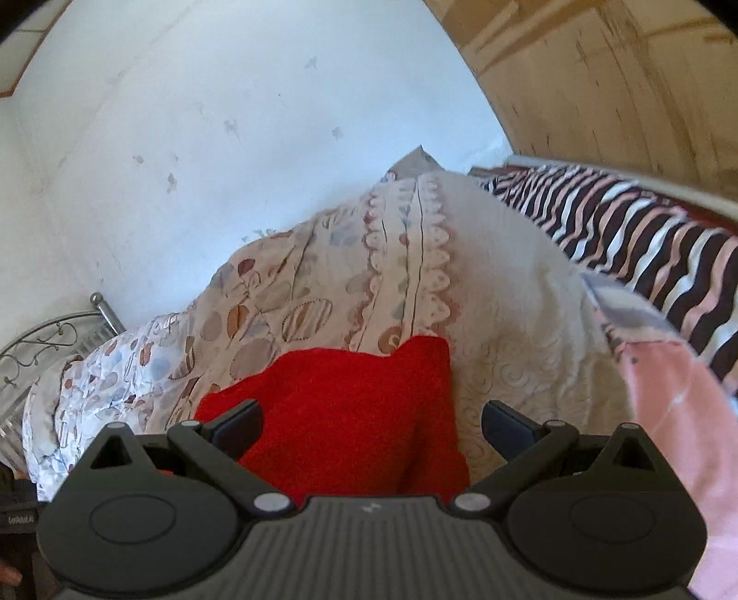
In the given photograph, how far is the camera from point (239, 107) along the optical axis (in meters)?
1.185

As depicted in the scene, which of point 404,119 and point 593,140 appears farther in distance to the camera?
point 404,119

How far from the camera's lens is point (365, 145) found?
1.260 metres

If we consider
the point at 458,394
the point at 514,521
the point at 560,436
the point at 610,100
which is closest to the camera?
the point at 514,521

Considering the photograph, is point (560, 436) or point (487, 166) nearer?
point (560, 436)

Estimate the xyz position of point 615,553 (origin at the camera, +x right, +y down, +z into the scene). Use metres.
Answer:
(0.039, 0.037, 0.034)

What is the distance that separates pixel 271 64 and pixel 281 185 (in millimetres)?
557

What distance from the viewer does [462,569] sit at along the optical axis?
1.54 inches

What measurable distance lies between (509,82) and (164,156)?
1.501 metres

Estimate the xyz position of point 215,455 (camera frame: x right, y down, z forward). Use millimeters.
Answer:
(-37, 32, 70)

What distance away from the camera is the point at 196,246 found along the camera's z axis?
58.75 inches

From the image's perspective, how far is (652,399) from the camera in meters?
0.137

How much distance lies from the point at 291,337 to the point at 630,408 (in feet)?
1.275

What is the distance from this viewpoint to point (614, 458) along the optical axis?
0.060 meters

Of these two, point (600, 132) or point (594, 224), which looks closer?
point (594, 224)

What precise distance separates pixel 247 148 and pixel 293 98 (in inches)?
11.63

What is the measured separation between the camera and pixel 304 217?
141.2cm

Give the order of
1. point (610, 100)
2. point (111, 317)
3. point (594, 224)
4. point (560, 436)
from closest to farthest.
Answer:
point (560, 436)
point (594, 224)
point (610, 100)
point (111, 317)

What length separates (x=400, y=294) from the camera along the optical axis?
0.366m

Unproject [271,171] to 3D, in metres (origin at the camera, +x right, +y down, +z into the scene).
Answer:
(-0.433, -0.636, 1.321)

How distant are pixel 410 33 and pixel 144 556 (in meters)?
1.551

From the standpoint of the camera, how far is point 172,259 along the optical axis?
1.524 meters

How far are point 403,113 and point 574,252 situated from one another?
1.125m
